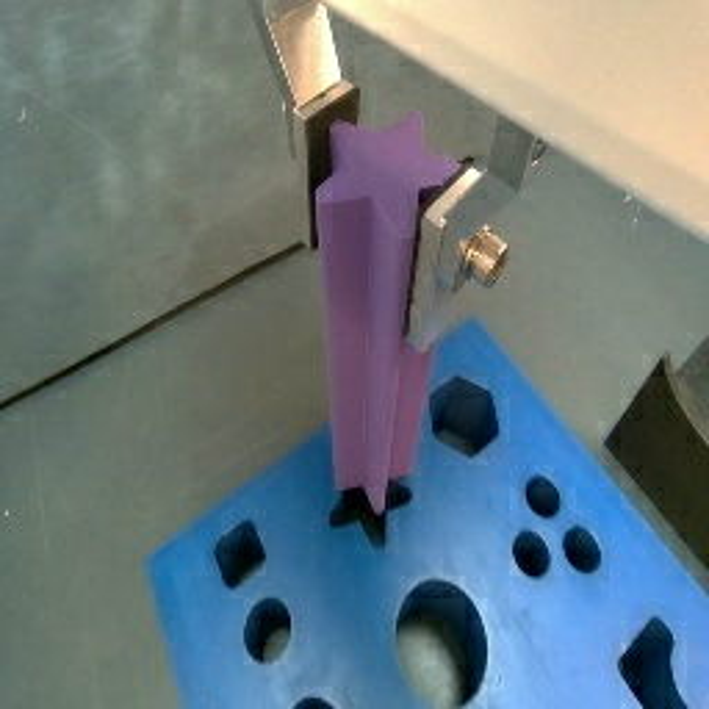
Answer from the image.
pixel <250, 198> range from camera ... 0.382 m.
pixel <281, 671> z-depth ... 0.200 m.
range to pixel <666, 261> ... 0.388 m.
shallower of pixel <123, 112> and pixel <546, 175> ... Pixel <123, 112>.
distance from camera to pixel <333, 78> ... 0.128 m.
